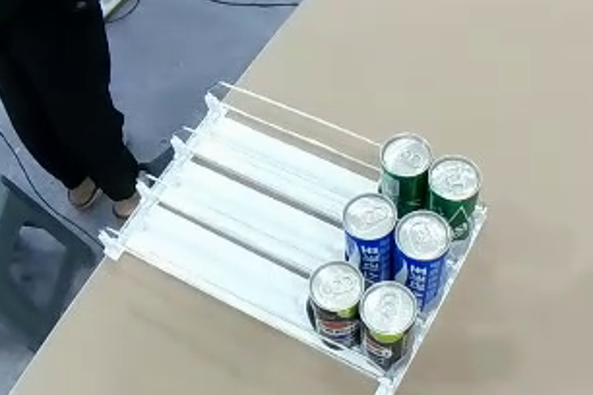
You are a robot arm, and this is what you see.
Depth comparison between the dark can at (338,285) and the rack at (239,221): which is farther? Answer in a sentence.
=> It's the rack.
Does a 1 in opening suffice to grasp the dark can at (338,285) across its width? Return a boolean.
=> False
